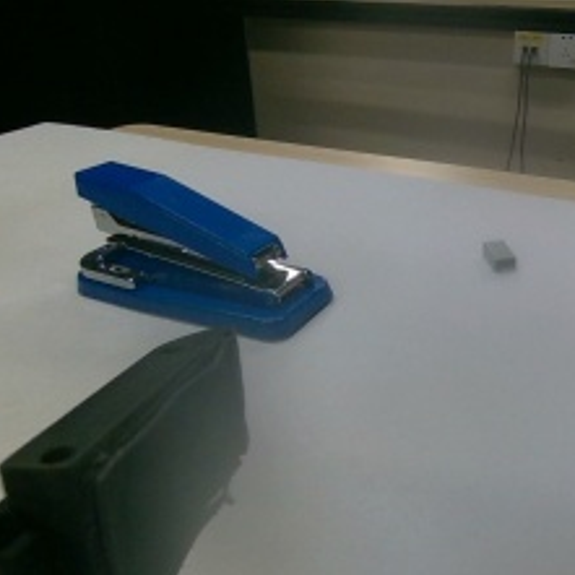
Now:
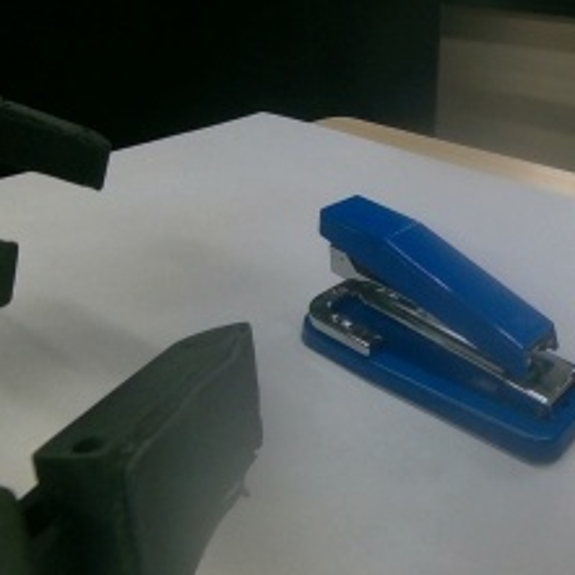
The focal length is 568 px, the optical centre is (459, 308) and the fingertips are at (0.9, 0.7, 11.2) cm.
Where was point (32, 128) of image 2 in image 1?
out of view
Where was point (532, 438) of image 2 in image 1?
[266, 321]
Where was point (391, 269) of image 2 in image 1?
[140, 213]
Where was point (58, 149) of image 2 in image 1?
out of view
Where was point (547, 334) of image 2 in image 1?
[274, 244]
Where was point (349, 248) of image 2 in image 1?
[107, 204]
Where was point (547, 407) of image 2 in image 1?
[277, 297]
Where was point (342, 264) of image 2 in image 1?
[104, 220]
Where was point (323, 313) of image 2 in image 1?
[92, 264]
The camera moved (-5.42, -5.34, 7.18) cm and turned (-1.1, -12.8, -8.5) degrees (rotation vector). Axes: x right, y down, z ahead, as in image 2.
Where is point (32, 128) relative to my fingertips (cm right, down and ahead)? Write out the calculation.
Same point in image 1: out of view, so can't triangulate
Estimated depth ≈ 22.6 cm
Right of the camera ≈ -17.2 cm
Down from the camera ≈ -7.3 cm
From the fingertips = (right, down, depth) - fingertips = (-17.2, -7.3, 22.6) - (0.9, 0.7, 11.2) = (-18.1, -8.0, 11.4) cm
Between the fingers? no
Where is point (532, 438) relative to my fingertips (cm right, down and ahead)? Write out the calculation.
Same point in image 1: (266, 321)
Lens distortion: small
Without the rotation = (266, 321) rotated by (1.1, 12.8, 8.5) degrees = (400, 292)
Parallax in y = 292 - 438 = -146 px
Pixels from centre = 292 - 308 = -16 px
Depth = (focal length × move down - pixels from centre × move ahead) / parallax = (568 × (-5.34) - (-16) × 7.18) / (-146) = (-3033.12 - (-114.88)) / (-146) = -2918.24 / (-146) = 20.0 cm
Right of the camera = (x - centre x) × depth / focal length = (532 - 459) × 20.0 / 568 = 2.6 cm
Down from the camera = (y - centre y) × depth / focal length = (438 - 308) × 20.0 / 568 = 4.6 cm
From the fingertips = (right, down, depth) - fingertips = (2.6, 4.6, 20.0) - (0.9, 0.7, 11.2) = (1.7, 3.9, 8.8) cm
Between the fingers? no
